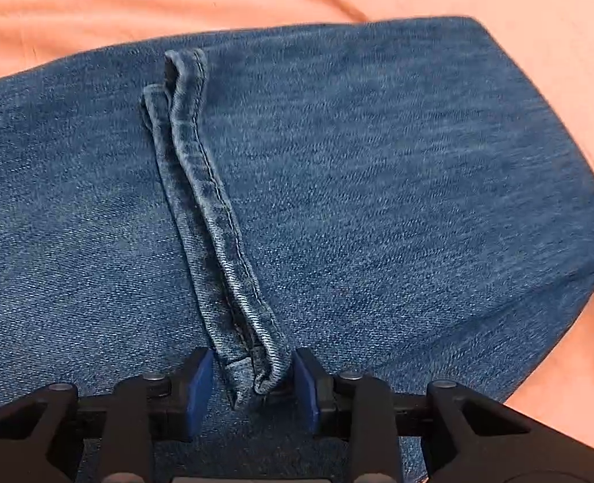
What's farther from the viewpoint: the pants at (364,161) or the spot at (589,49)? Between the pants at (364,161) and the spot at (589,49), the object deeper in the scene is the spot at (589,49).
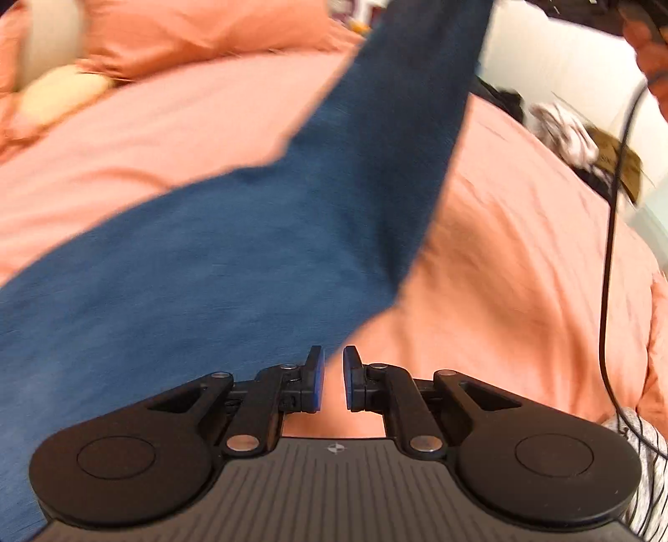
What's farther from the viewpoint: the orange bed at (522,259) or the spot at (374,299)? Between the orange bed at (522,259) and the spot at (374,299), the object deeper in the scene is the orange bed at (522,259).
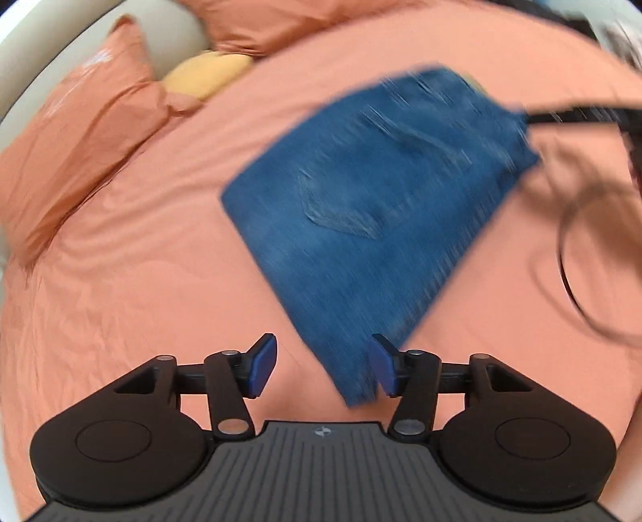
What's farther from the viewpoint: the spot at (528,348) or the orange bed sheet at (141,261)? Between the spot at (528,348) and the orange bed sheet at (141,261), the object deeper in the scene is the orange bed sheet at (141,261).
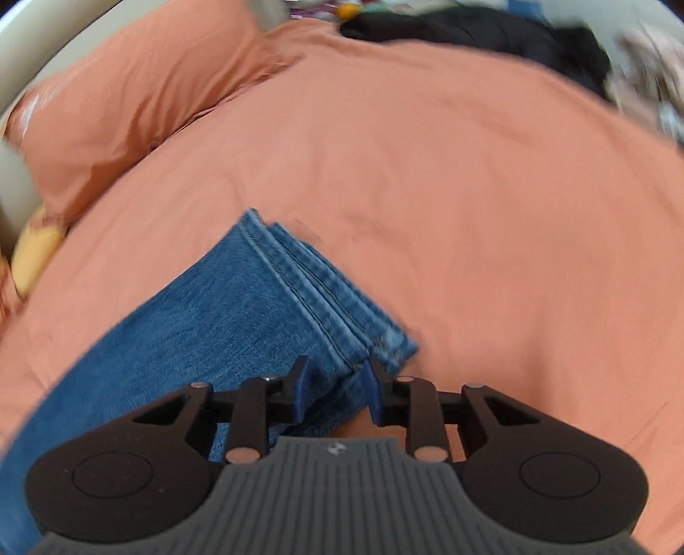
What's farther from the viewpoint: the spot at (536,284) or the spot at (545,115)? Between the spot at (536,284) and the spot at (545,115), the object deeper in the scene is the spot at (545,115).
